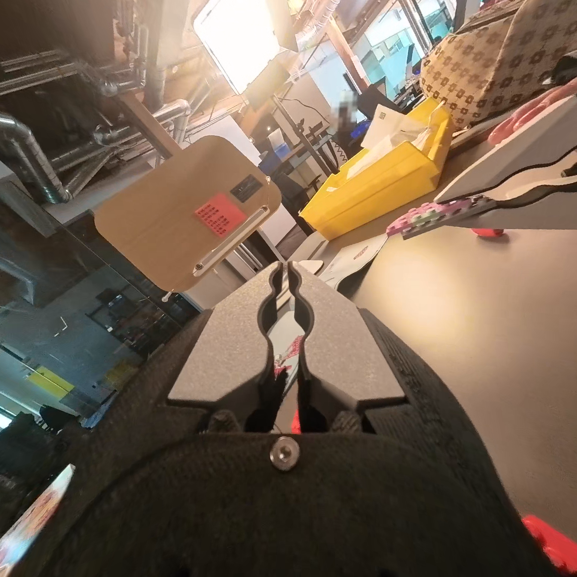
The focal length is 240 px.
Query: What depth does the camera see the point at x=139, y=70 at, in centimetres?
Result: Around 238.9 centimetres.
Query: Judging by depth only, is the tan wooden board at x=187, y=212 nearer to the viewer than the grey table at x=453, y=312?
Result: No.
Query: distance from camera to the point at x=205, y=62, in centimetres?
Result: Around 365.0 centimetres.
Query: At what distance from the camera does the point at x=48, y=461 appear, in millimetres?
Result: Around 2627 millimetres.
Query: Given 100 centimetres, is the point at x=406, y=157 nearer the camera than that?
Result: Yes.
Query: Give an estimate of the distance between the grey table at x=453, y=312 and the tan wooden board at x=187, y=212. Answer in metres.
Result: Around 0.493 metres.
